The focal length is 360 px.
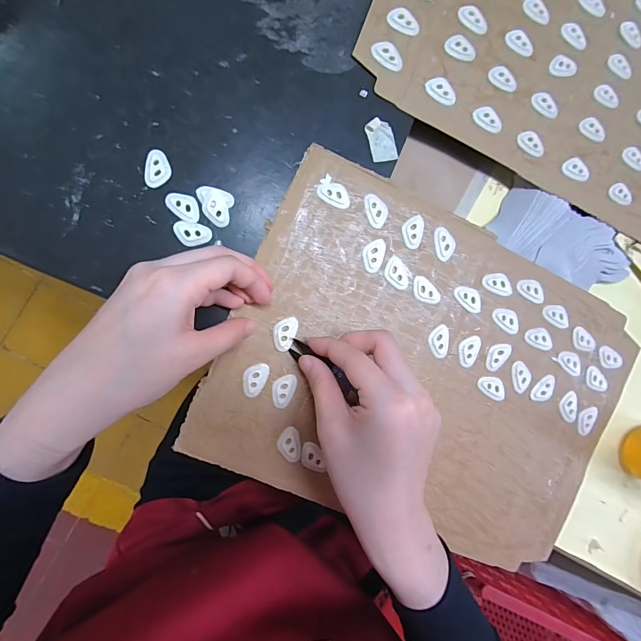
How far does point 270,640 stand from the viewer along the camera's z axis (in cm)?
23.3

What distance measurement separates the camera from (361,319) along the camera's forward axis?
0.271 m

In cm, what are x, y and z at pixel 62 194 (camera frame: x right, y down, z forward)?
(-17.7, -8.6, 24.4)

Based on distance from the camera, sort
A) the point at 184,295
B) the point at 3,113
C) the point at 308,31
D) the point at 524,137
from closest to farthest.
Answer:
the point at 184,295 < the point at 3,113 < the point at 308,31 < the point at 524,137

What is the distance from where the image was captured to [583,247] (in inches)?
12.24

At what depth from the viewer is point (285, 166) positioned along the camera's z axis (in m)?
0.265

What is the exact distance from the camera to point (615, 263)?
1.045ft

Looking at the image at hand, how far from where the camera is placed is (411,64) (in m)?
0.276

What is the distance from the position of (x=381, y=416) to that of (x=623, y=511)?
0.319 meters

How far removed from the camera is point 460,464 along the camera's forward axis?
0.286 m

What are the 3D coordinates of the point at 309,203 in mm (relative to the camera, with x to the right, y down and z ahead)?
(-8, -87, 265)

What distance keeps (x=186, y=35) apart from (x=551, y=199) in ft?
1.028

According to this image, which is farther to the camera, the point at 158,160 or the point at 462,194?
the point at 462,194

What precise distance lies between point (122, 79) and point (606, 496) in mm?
530

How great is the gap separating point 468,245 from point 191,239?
0.210 meters

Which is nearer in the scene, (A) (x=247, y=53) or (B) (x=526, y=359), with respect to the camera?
(A) (x=247, y=53)

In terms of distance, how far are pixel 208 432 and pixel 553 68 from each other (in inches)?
15.87

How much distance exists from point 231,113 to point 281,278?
125 millimetres

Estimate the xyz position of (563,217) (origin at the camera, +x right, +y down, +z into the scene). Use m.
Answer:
(0.211, -0.090, 0.309)

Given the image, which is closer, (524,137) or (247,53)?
(247,53)

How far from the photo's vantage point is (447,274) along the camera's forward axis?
0.279m

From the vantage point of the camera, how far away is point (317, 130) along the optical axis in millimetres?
269

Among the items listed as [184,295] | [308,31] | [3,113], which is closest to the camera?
[184,295]
